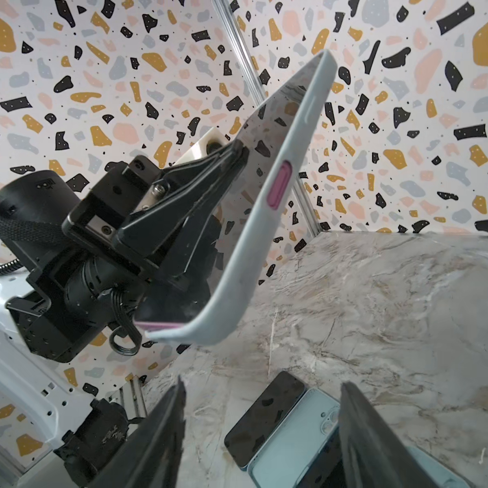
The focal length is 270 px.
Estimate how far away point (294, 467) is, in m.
0.360
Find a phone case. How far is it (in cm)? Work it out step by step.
Location: (283, 460)
Opposite edges: (276, 428), (315, 457)
Size in the image = sqrt((315 - 276)^2 + (457 - 428)^2) = 49 px
Actual size: about 6.9 cm
Depth = focal length * actual size / size in the image = 270 * 6.9 / 49 = 38.0 cm
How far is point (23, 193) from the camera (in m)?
0.205
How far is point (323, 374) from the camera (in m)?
0.465
